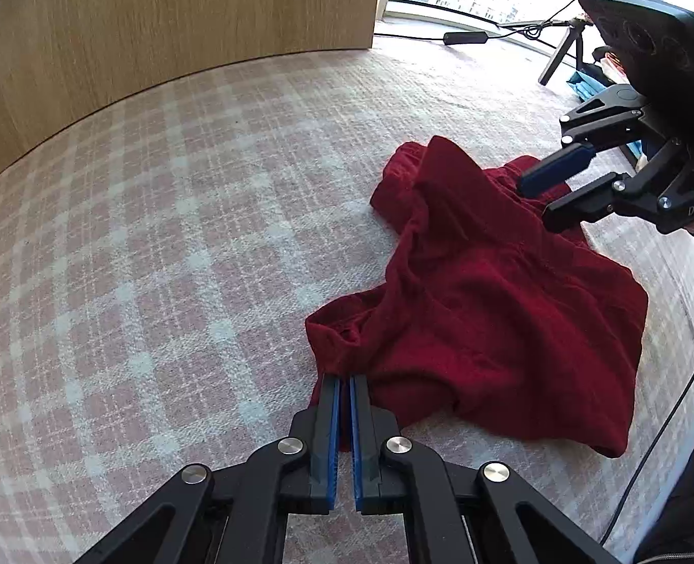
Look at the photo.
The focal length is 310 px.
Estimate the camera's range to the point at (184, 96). 8.0 inches
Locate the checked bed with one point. (172, 240)
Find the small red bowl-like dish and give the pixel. not visible
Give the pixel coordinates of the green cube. not in the image
